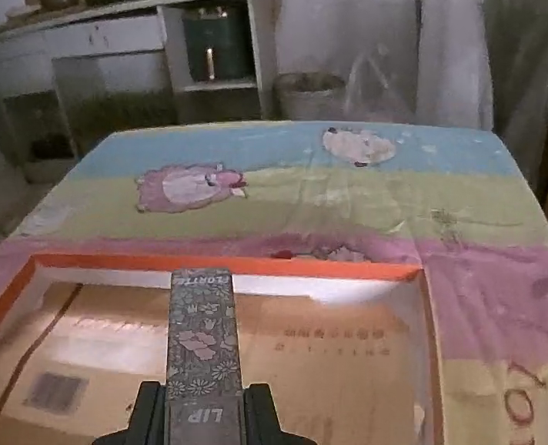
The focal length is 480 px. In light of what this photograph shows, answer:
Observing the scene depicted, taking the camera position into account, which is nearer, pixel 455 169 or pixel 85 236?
pixel 85 236

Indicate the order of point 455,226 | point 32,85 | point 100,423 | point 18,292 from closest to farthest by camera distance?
point 100,423, point 18,292, point 455,226, point 32,85

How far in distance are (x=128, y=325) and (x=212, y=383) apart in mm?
225

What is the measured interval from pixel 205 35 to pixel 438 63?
839 millimetres

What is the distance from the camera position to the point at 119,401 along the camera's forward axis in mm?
263

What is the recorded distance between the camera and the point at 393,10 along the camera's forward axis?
1841mm

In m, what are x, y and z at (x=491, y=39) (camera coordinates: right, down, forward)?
(0.770, -0.645, 1.454)

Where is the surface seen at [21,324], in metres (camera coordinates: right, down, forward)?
(-0.193, 0.076, 0.323)

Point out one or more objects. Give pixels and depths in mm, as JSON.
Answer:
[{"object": "long floral box", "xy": [202, 361], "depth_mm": 120}]

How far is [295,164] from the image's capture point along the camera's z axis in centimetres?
51.4

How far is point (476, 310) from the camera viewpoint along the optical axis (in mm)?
316

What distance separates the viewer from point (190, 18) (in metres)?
1.632

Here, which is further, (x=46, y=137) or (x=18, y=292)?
(x=46, y=137)

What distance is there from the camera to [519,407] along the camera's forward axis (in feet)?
0.801

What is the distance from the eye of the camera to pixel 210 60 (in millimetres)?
1707

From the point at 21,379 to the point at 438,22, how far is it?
4.475 ft

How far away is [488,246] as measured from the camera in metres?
0.376

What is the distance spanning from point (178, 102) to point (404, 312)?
1.624 m
